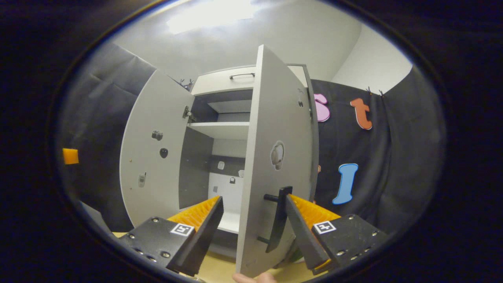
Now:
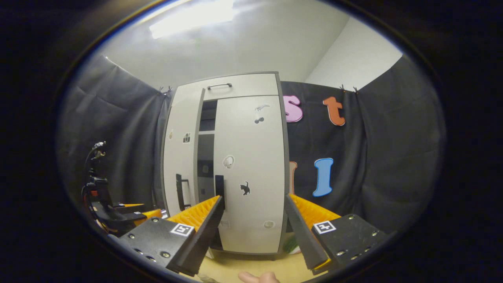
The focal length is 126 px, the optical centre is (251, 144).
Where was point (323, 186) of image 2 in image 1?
[344, 194]
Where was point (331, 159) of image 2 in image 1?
[355, 165]
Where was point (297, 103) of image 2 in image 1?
[324, 102]
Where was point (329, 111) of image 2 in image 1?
[356, 113]
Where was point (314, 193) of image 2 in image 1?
[334, 200]
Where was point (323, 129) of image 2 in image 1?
[349, 132]
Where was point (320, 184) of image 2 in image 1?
[341, 191]
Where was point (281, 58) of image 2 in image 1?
[306, 58]
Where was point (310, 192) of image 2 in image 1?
[330, 199]
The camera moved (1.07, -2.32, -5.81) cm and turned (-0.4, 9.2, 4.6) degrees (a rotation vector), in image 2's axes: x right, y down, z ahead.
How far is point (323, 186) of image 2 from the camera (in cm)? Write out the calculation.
Match in image 1: (344, 194)
Lens distortion: too large to triangulate
Depth ≈ 72.5 cm
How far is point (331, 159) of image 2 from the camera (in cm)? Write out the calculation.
Match in image 1: (355, 165)
Lens distortion: too large to triangulate
Depth ≈ 73.7 cm
